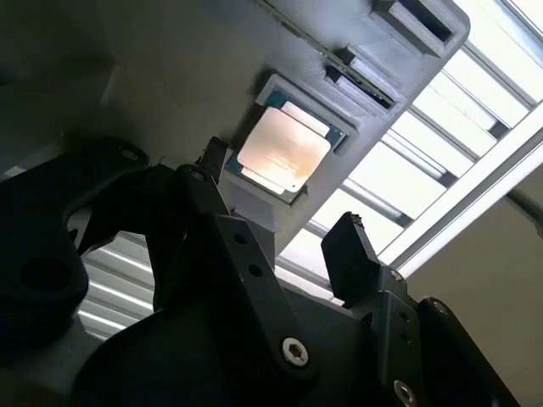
Is the surface at column 146, row 182 set back farther from the camera than the surface at column 104, row 101? Return a boolean.
false
the depth at the surface at column 271, row 248? I need it in inches.
roughly 8 inches
The surface at column 106, row 47 — depth? I need it in inches.
roughly 7 inches
Estimate how far from the lens the surface at column 184, row 16 is. I need it in inches.
roughly 6 inches
What's the distance from my viewpoint to the surface at column 329, row 291? I need it in inches.
roughly 11 inches
What's the as-the-crow-flies distance from the surface at column 184, row 16 to the surface at column 271, row 248? I need it in inches.
roughly 5 inches
